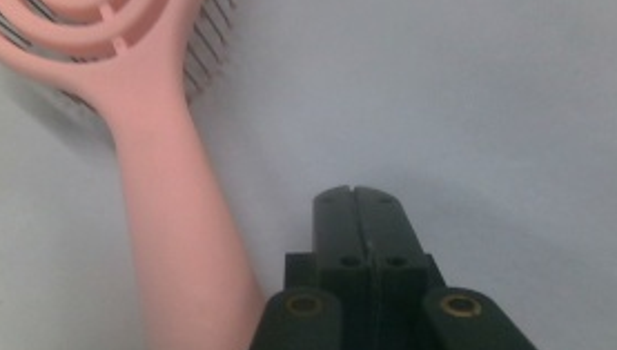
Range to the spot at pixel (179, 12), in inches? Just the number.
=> 4.7
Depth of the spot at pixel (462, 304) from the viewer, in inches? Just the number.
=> 2.8
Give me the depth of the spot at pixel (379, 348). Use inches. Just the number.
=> 3.1
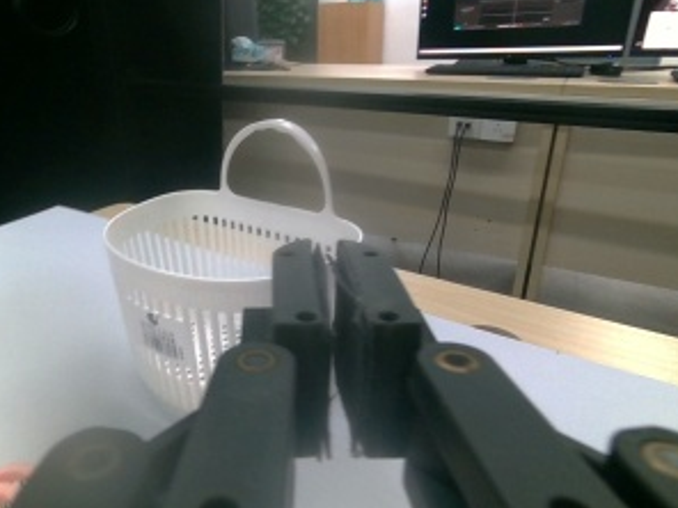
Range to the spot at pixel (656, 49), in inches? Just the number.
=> 56.7
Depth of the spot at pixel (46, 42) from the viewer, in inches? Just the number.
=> 53.2
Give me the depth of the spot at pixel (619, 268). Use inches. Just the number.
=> 54.5
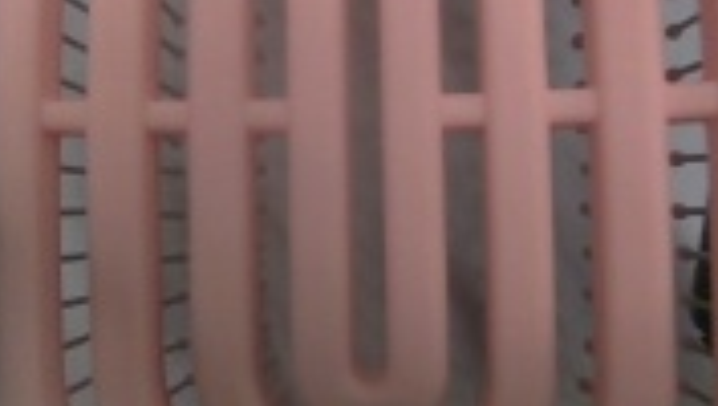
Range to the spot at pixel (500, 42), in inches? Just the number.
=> 3.3
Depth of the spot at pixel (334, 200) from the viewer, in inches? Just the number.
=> 3.2
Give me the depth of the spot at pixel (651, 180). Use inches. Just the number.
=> 3.2
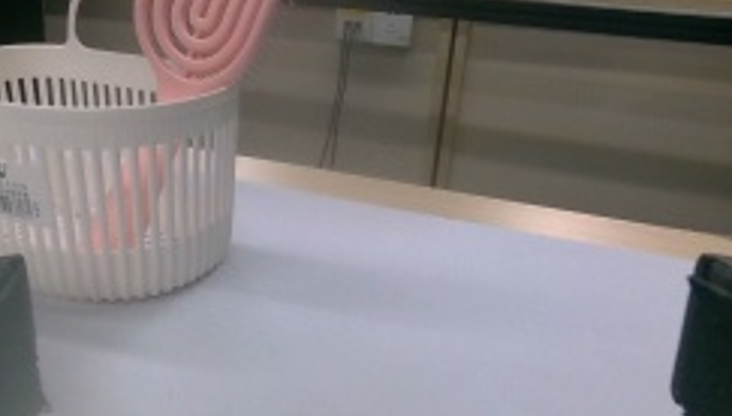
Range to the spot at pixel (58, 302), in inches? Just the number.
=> 12.0
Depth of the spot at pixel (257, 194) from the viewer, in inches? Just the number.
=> 17.5
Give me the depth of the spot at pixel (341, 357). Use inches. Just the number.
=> 11.3
